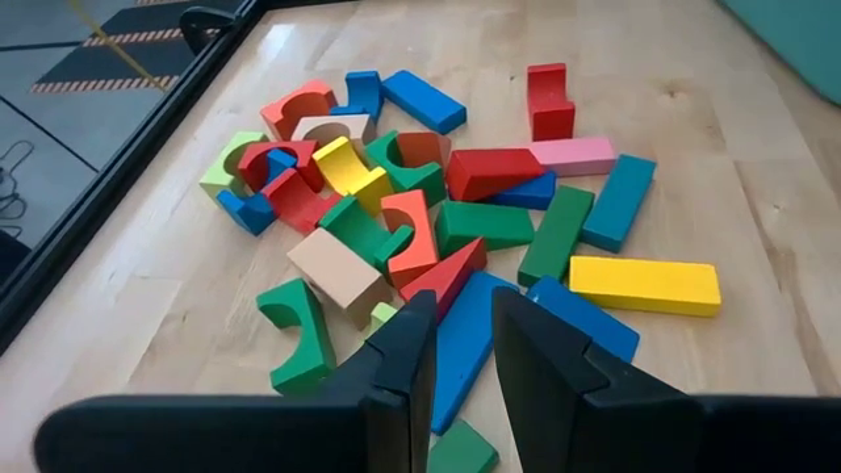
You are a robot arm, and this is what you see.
Left or right of the gripper: the green block at column 559, row 230? Reply in plain English. For the green block at column 559, row 230, it's right.
Euclidean distance, fingertips → the plain wooden block at column 346, row 277? Reply in plain English. 14.9 centimetres away.
Is the yellow bar at column 635, row 284 positioned to the left or right of the gripper in this frame? Reply in plain English. That's right.
